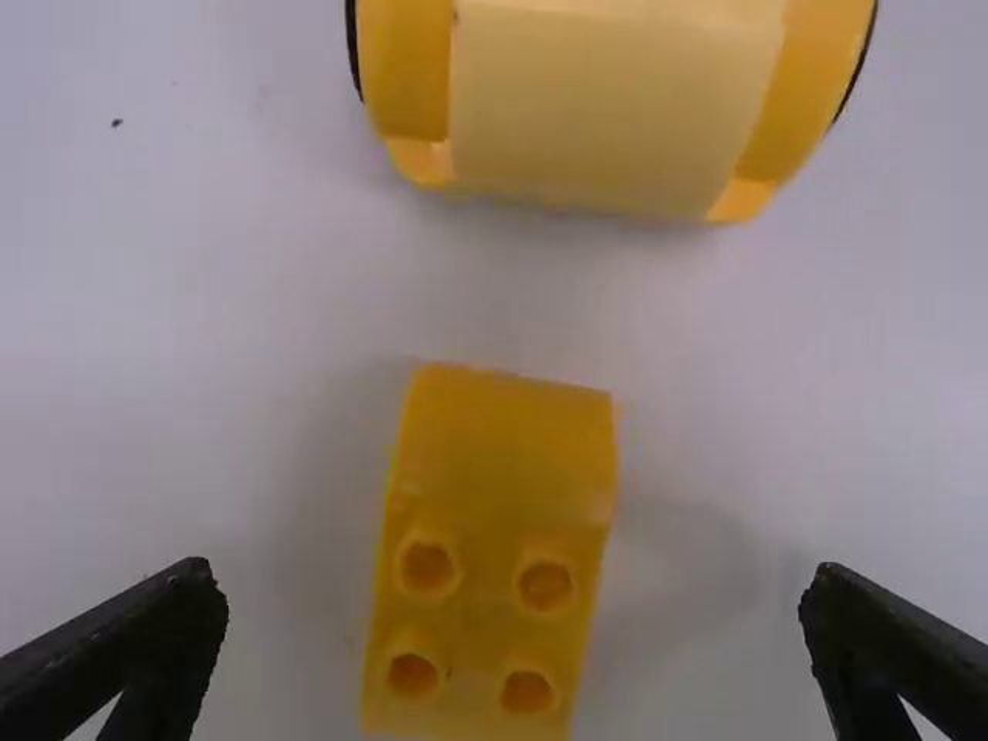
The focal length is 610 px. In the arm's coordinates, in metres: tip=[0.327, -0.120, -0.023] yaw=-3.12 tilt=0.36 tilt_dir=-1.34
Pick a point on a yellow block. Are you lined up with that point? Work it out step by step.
Yellow block: at (491, 494)
Going straight down, the gripper lands at: (510, 595)
Offset right in the image ~ -0.002 m
Offset up in the image ~ 0.019 m
Image right, in the arm's axes = (cos(yaw), sin(yaw)) = (cos(-3.12), sin(-3.12)) = (-1.000, -0.022)
Image up, in the arm's axes = (-sin(yaw), cos(yaw)) = (0.022, -1.000)
Move = offset right * image right + offset up * image up = -0.002 * (-1.000, -0.022) + 0.019 * (0.022, -1.000) = (0.002, -0.019) m
Goal = tip + move = (0.327, -0.120) + (0.002, -0.019) = (0.329, -0.139) m
Length of the move = sqrt(0.002**2 + (-0.019)**2) = 0.019 m
Lined up (within 0.02 m)? 0.019 < 0.02, so yes
